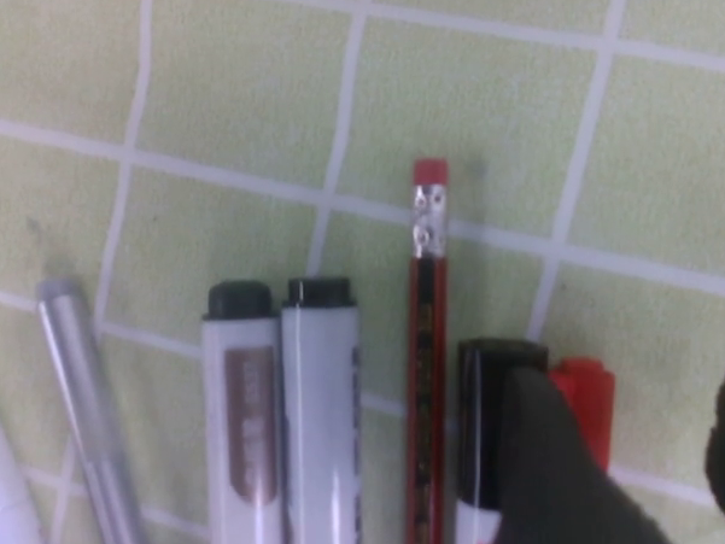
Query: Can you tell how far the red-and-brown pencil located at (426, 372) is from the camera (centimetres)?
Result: About 15.2 cm
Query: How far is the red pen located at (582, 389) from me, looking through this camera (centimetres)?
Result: About 14.0 cm
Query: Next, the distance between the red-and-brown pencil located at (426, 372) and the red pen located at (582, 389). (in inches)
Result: About 1.2 in
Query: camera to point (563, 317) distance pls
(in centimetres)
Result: About 15.1 cm
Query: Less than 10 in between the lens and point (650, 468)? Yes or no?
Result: Yes
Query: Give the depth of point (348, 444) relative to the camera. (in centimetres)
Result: About 15.3 cm
